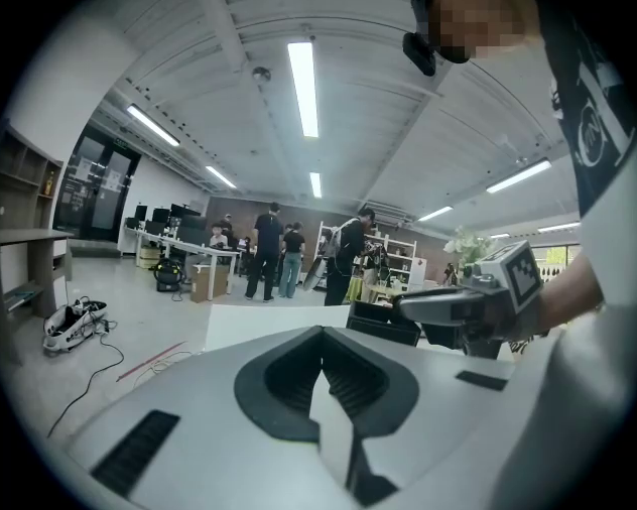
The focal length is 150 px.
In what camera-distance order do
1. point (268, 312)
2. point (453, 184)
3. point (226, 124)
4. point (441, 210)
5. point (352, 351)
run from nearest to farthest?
point (352, 351)
point (268, 312)
point (226, 124)
point (453, 184)
point (441, 210)

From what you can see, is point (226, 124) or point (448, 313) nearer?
point (448, 313)

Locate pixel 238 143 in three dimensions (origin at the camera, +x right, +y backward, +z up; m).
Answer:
(-1.638, -2.488, 2.275)

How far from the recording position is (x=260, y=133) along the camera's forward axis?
7.216 ft

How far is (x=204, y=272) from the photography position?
1.845m

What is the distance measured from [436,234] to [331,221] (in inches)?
144.16

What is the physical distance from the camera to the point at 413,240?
444.4 cm

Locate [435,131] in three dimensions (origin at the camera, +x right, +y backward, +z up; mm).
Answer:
(1612, -1423, 1702)

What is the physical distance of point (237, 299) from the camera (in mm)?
2322

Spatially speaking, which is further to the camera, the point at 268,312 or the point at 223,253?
the point at 223,253

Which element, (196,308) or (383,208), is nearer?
(196,308)

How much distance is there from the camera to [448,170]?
6.808 feet

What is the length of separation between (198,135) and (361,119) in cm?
313.4

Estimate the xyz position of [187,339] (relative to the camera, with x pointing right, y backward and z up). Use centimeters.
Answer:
(-122.6, -106.5, -79.4)

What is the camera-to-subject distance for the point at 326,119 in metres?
1.775

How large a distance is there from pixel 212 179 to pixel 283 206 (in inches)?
97.93

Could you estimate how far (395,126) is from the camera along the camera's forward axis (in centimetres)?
161.7

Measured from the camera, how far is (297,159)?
294.4 cm

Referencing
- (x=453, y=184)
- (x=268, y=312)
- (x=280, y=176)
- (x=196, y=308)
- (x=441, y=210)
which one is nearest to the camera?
(x=268, y=312)

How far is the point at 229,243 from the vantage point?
2.835m

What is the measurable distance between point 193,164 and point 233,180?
1278 mm

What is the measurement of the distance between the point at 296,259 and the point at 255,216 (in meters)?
2.698

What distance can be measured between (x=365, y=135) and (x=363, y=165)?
0.833 metres
